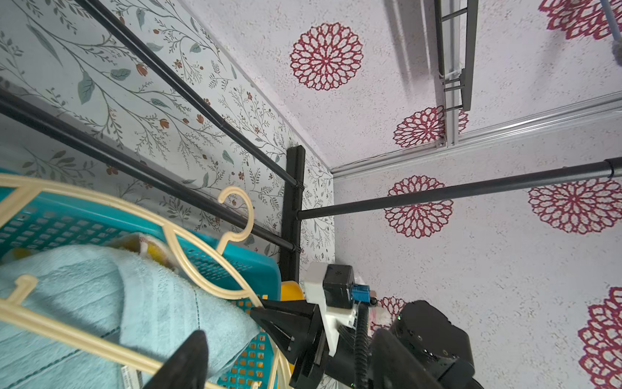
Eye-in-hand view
distance camera to the point at (29, 157) - 22 centimeters.
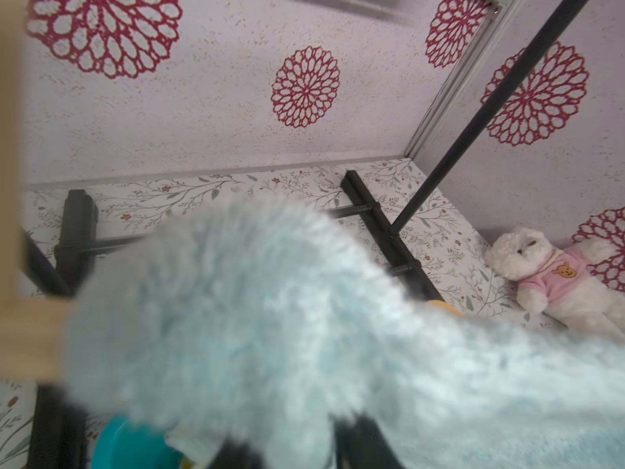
distance camera to the point at (88, 62) - 40 centimeters.
